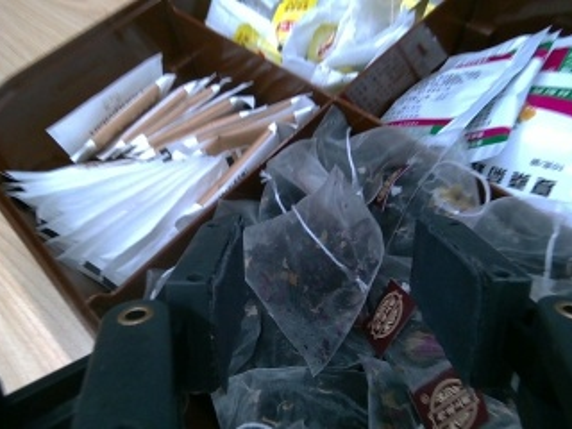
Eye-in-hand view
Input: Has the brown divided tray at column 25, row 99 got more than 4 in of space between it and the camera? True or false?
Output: true
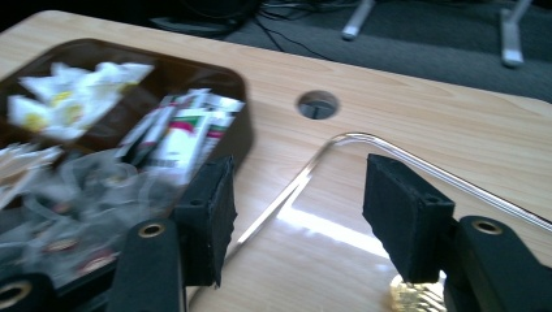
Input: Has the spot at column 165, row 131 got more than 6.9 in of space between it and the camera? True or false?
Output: true
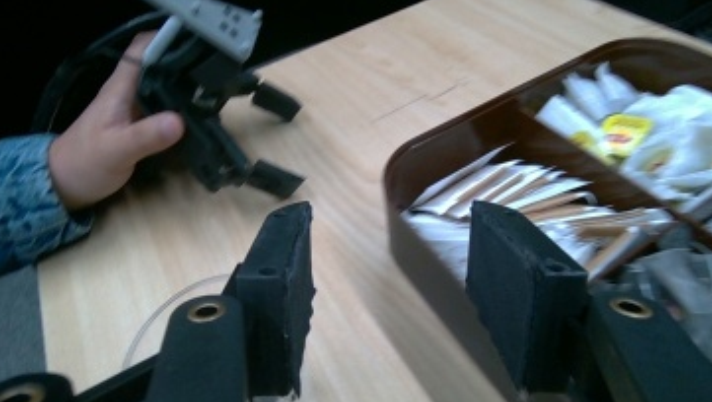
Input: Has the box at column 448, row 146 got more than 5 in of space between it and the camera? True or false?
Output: true
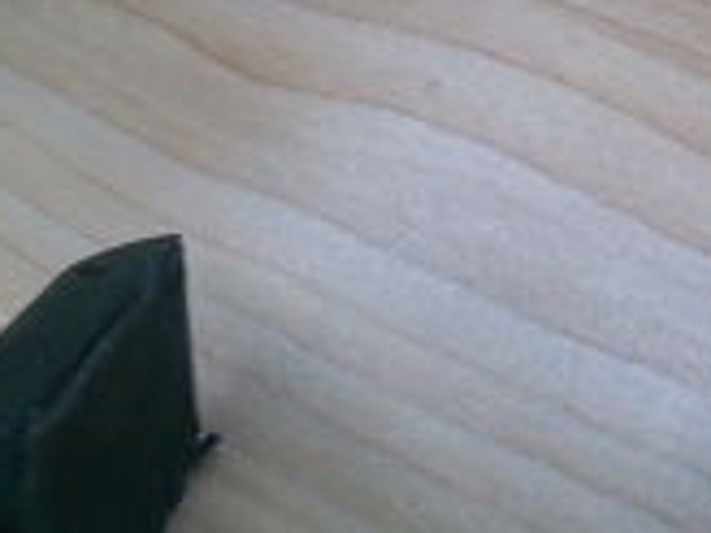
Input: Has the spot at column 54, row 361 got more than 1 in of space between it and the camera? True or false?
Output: true
